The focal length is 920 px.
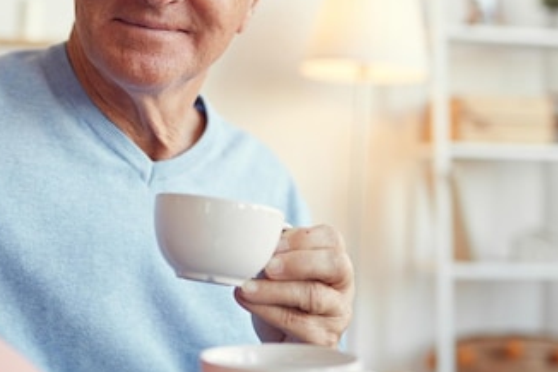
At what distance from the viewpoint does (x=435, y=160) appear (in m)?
3.21

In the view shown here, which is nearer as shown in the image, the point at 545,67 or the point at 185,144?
the point at 185,144

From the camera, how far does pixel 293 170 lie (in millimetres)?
3392

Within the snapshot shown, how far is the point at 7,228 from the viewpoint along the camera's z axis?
43.7 inches

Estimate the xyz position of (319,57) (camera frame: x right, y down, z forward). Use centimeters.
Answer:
(13, -42, 303)

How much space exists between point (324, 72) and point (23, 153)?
2.11 meters

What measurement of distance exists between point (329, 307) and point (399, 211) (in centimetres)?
248

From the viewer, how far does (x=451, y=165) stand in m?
3.45

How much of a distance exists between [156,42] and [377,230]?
2.33 meters

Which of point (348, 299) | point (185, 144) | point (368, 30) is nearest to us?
point (348, 299)

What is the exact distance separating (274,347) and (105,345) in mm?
392

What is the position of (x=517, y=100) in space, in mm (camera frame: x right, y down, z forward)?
(831, -300, 3290)

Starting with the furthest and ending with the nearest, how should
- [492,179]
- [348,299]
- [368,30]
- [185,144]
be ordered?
[492,179], [368,30], [185,144], [348,299]

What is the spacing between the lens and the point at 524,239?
3449 millimetres

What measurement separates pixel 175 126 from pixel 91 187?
186 millimetres

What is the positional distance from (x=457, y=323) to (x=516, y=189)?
0.56m

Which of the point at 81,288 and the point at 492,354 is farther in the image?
the point at 492,354

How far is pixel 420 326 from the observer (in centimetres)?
353

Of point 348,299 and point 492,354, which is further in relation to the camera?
point 492,354

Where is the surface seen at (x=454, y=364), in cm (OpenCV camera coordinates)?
(60, 61, 324)

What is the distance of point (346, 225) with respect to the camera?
11.3 feet

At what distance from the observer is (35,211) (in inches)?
44.4

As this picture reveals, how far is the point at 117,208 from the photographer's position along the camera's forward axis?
117 centimetres
